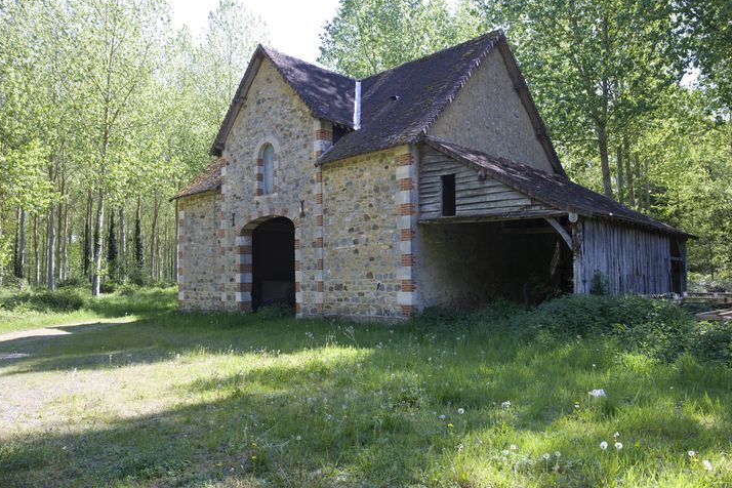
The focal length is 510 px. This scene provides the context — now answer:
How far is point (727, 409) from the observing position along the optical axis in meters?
5.30

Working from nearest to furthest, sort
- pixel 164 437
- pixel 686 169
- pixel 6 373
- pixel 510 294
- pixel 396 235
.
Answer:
1. pixel 164 437
2. pixel 6 373
3. pixel 396 235
4. pixel 510 294
5. pixel 686 169

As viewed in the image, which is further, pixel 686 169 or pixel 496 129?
pixel 686 169

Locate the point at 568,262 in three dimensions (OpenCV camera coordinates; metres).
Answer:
(6.51, 0.61, 16.28)

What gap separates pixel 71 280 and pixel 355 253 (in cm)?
2604

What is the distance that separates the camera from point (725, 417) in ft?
16.7

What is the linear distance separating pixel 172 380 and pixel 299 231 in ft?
26.7

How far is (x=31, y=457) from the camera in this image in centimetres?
460

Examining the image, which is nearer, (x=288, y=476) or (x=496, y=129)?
(x=288, y=476)

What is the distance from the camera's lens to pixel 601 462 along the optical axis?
3.99 meters

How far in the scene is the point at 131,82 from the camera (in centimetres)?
2374

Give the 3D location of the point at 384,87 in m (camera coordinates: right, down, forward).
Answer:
(0.65, -5.31, 17.33)

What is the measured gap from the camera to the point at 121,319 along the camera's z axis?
1938cm

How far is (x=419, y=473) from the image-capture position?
13.0 feet

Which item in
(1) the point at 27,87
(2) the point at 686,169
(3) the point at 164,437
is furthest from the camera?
(2) the point at 686,169

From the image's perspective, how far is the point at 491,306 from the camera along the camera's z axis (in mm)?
12891

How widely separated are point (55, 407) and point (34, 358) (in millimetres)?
5148

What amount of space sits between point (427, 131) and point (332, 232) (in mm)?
3881

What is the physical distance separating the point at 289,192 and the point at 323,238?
2150 mm

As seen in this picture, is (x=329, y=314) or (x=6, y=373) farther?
(x=329, y=314)

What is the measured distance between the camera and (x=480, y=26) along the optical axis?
2369 cm

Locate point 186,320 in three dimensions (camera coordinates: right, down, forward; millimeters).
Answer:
(-6062, 2574, 17151)

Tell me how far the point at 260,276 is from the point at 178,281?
3480mm
